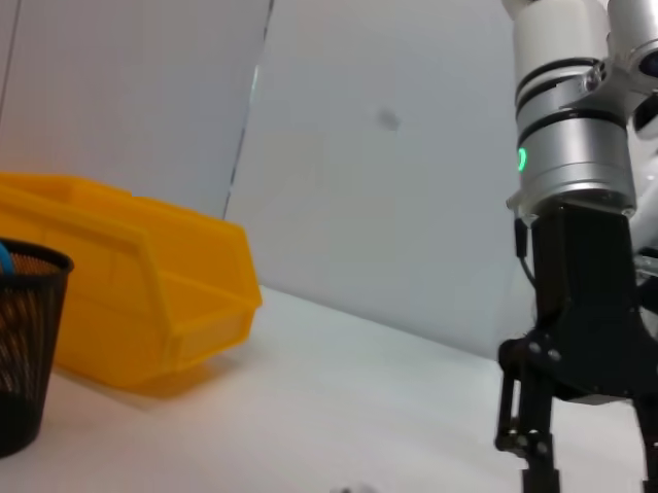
What's the camera depth reading for the spot at column 384, row 100? Measure in centimetres. Tell me briefly.
About 81.7 centimeters.
Report the depth value at the spot at column 615, row 280. Measure in centimetres. Tell me briefly.
Approximately 32.5 centimeters.
what is the distance from camera to the spot at column 397, row 267 minus the distance to the spot at column 33, row 174
Measure in centimetres. Tell me briefly.
28.0 centimeters more distance.
Give me the direct distance from the spot at column 33, row 174 to the spot at column 153, row 148. Measure in centimetres. Tell me briefly.
16.9 centimeters or so.
